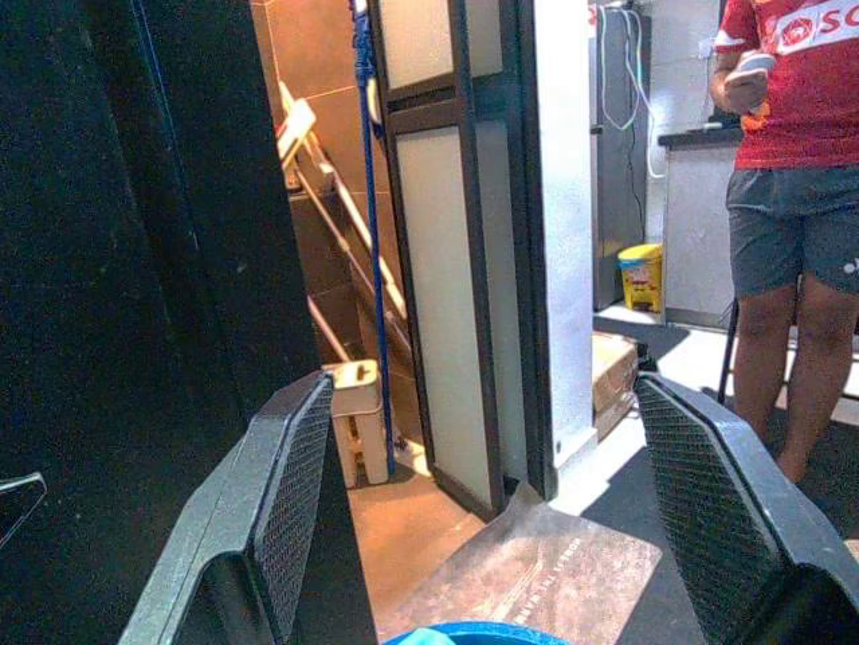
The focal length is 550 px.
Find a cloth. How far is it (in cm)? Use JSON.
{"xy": [795, 218], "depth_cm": 115.7}
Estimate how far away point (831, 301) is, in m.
1.143
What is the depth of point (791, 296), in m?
1.212
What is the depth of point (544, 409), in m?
1.260
